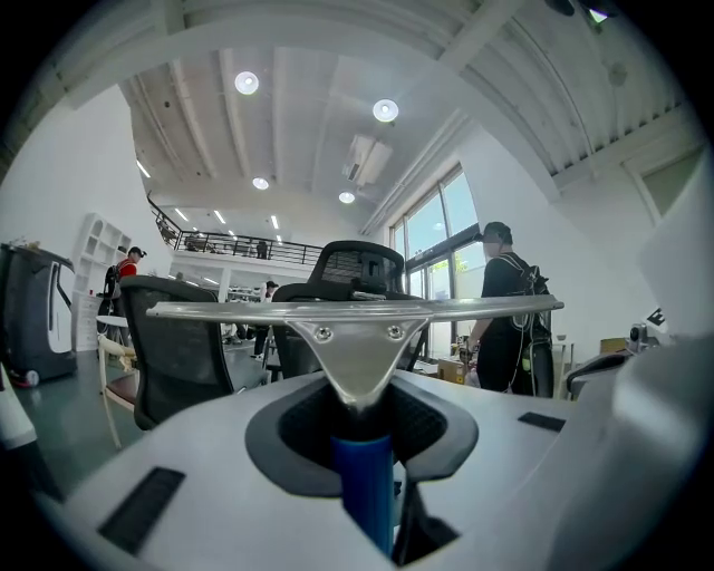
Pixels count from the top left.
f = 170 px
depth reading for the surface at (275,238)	570 centimetres.
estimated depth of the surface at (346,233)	630 centimetres.
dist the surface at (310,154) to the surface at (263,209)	247 centimetres.
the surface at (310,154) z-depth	437 centimetres.
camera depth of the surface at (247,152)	404 centimetres.
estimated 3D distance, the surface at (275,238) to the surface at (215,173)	340 centimetres.
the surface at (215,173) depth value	431 centimetres.
